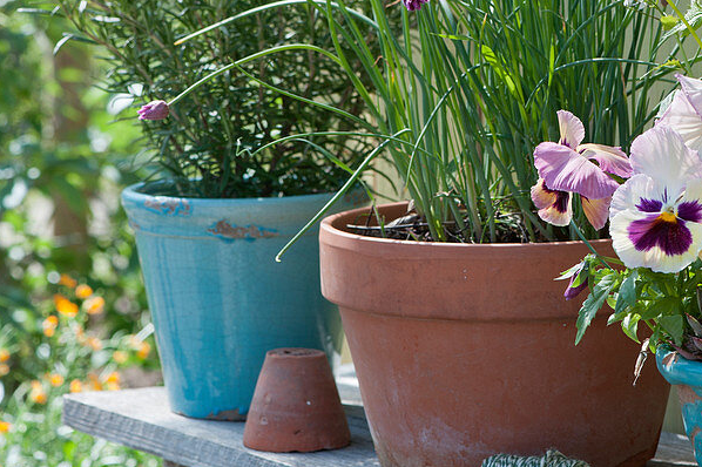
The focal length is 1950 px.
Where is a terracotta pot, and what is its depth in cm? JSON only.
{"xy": [483, 356], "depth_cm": 126.4}
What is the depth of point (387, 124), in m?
1.352
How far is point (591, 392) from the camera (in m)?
1.279
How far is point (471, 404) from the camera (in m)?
1.273
